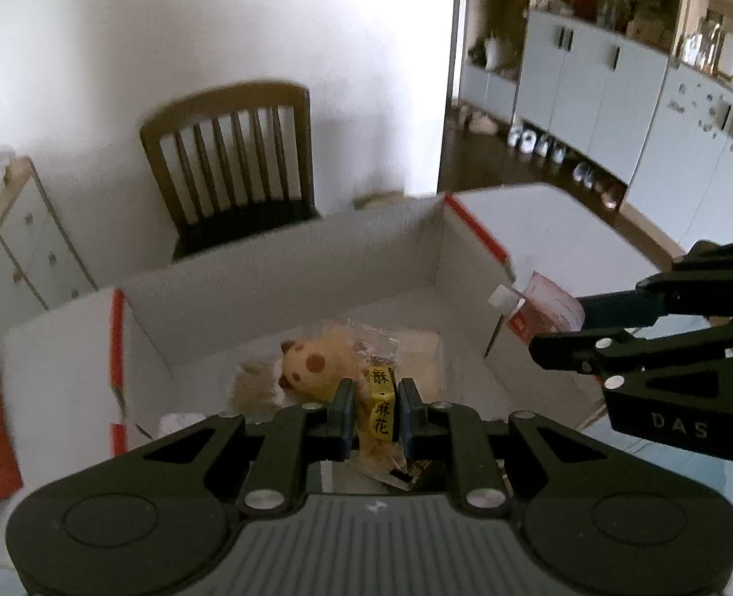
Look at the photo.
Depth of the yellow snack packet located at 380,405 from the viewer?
Its depth is about 5.0 inches.
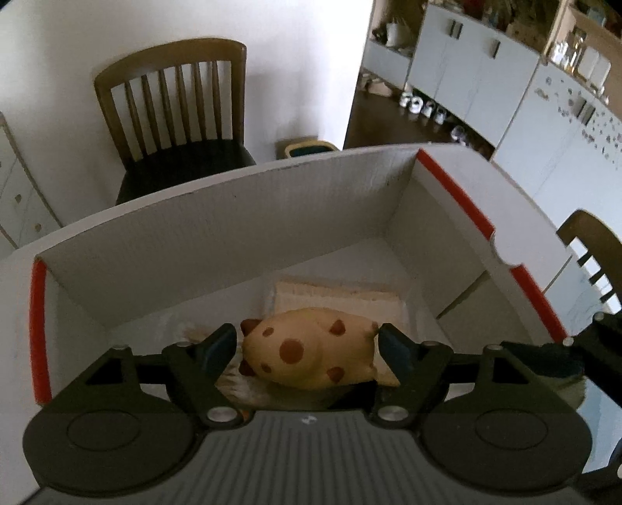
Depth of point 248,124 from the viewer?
Its depth is about 39.0 inches.
